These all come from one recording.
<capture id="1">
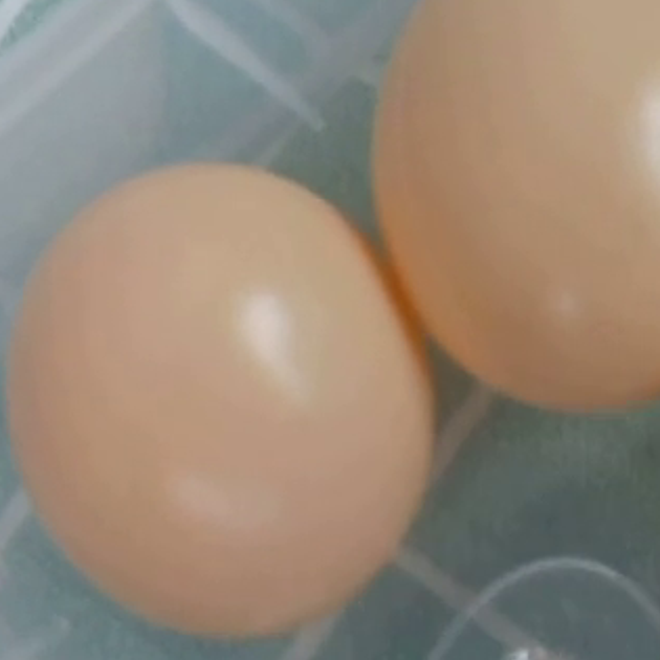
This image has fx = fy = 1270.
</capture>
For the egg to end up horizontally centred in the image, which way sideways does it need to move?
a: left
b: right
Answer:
b: right
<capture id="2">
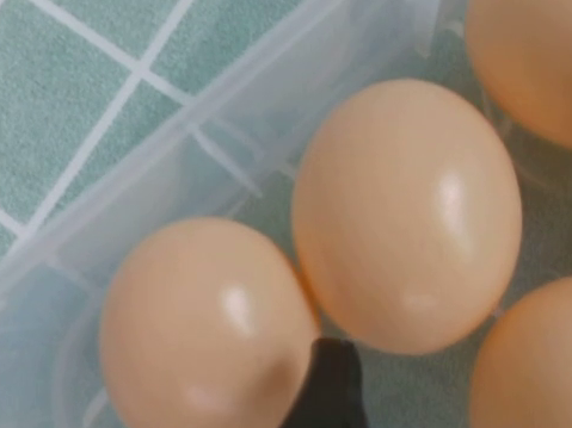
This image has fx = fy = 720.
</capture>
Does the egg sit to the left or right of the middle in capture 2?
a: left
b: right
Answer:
b: right
